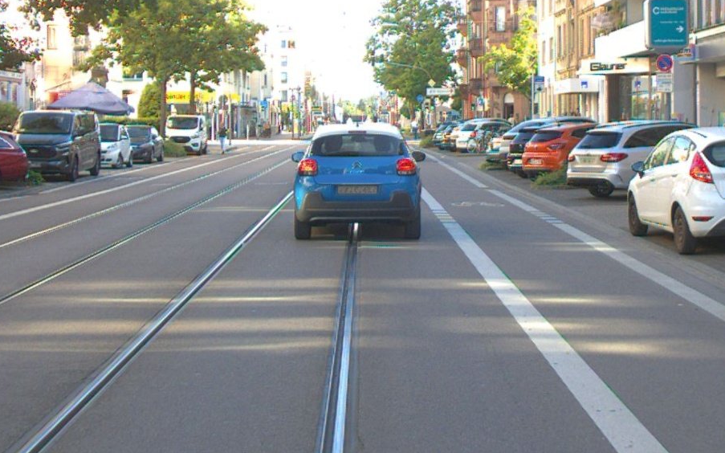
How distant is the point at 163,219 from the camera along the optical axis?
20.9 metres

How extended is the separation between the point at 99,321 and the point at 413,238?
7.19m

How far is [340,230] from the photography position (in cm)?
1801

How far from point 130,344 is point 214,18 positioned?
54.7 m

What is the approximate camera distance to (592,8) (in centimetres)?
7069

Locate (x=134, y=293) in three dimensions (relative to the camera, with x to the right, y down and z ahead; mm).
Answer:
(-2036, 563, 11727)

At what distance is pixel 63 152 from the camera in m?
36.8

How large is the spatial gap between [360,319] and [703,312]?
9.34 feet

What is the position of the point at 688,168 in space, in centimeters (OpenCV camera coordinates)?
(390, -66, 1542)

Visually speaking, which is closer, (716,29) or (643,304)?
(643,304)

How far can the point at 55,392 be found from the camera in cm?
745

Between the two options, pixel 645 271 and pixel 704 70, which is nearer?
pixel 645 271

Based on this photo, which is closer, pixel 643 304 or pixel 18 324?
pixel 18 324

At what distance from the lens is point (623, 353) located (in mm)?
8740

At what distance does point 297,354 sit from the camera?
847cm

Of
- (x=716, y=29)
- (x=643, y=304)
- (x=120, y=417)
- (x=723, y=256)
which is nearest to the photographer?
(x=120, y=417)

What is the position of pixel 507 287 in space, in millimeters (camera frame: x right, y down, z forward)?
(1336, 527, 12009)

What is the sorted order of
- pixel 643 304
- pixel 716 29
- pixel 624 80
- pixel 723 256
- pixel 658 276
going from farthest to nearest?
pixel 624 80
pixel 716 29
pixel 723 256
pixel 658 276
pixel 643 304

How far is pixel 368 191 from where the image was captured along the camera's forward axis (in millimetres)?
16495

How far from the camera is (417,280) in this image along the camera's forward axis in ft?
40.9

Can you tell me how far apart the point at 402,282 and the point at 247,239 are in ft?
16.2

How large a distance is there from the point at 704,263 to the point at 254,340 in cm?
671

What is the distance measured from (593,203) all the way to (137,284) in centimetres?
1305
